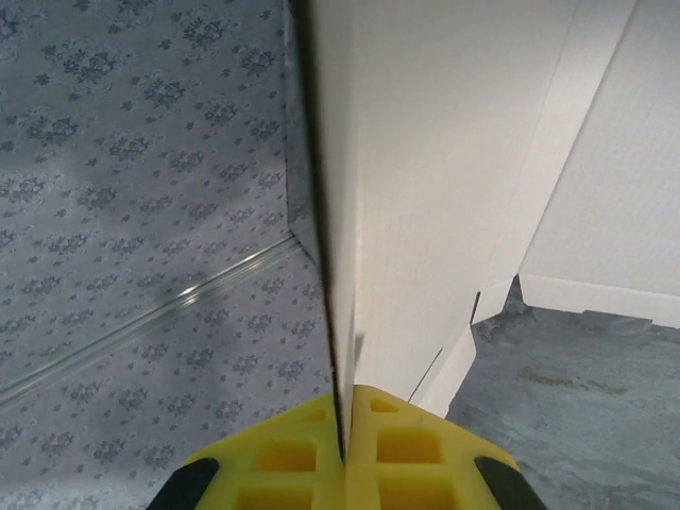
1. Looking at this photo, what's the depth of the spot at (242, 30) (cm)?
50.8cm
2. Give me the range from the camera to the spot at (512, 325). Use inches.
16.9in
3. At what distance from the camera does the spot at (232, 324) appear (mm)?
830mm
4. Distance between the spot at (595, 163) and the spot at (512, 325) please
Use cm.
28.4cm
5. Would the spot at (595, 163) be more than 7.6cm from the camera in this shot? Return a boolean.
true
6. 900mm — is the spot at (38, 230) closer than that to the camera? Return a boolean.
true
